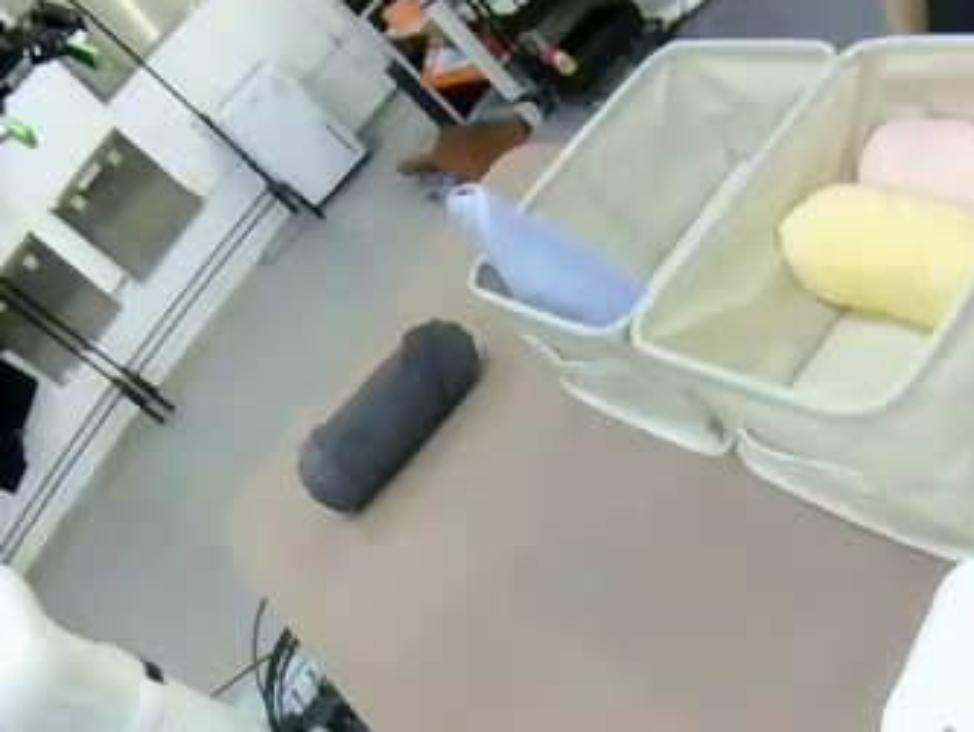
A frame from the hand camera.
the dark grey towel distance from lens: 38.0 inches
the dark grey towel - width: 3.0 inches
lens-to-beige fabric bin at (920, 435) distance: 20.1 inches
